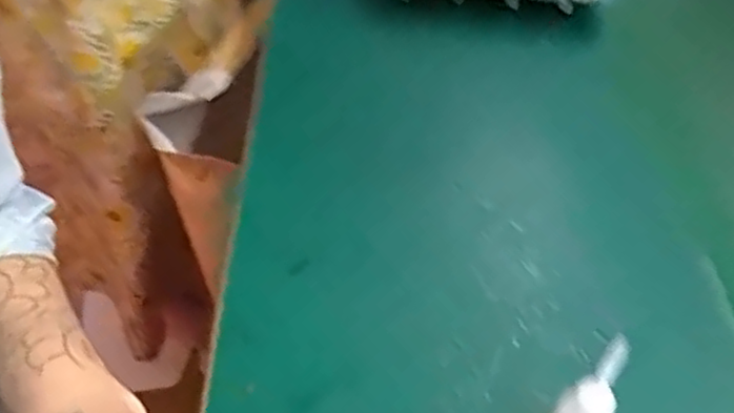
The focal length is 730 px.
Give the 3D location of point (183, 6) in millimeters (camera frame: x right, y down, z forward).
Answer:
(-189, -205, 763)

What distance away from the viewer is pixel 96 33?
673 mm

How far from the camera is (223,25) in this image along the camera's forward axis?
32.22 inches

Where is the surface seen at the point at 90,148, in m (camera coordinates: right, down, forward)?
(-0.297, -0.061, 0.787)

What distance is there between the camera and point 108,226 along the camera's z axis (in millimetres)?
834

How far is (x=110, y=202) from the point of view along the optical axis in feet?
2.705

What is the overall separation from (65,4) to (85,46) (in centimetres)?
4.5

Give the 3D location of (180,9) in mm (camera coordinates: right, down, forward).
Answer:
(-194, -203, 770)

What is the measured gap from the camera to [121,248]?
0.853 meters

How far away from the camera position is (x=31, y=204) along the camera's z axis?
0.420 meters

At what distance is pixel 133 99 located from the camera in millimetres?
786

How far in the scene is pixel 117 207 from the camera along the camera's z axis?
0.832m

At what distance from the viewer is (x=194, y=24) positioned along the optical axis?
78.0 centimetres

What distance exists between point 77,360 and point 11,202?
13.2 cm
